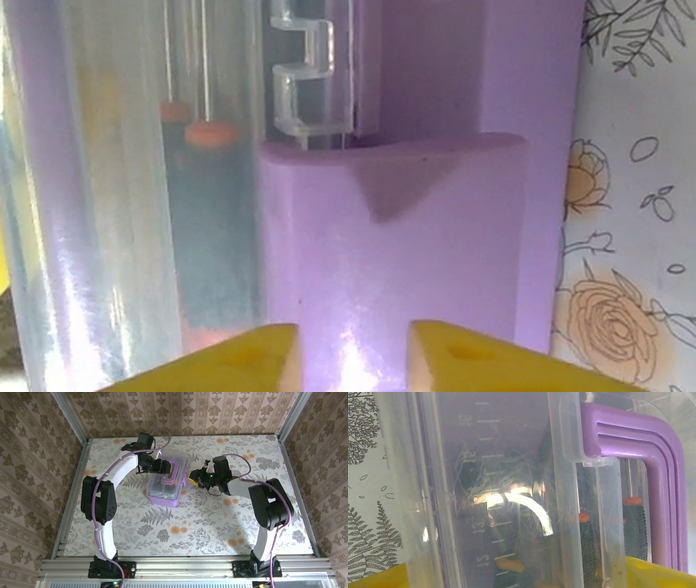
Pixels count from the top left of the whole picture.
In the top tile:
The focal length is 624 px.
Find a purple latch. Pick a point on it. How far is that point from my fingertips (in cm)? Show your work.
Where the fingertips would meet: pixel (357, 351), depth ≈ 9.3 cm
Purple latch: pixel (392, 242), depth ≈ 10.4 cm
Forward = object depth - fingertip depth = 10.4 - 9.3 = 1.1 cm
Right of the fingertips ≈ 0.6 cm
Down from the fingertips ≈ -1.4 cm
Total distance = sqrt(forward^2 + right^2 + down^2) = sqrt(1.1^2 + 0.6^2 + (-1.4)^2) = 1.9 cm
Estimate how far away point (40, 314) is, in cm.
11.8
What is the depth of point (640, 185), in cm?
14.3
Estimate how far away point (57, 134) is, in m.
0.109
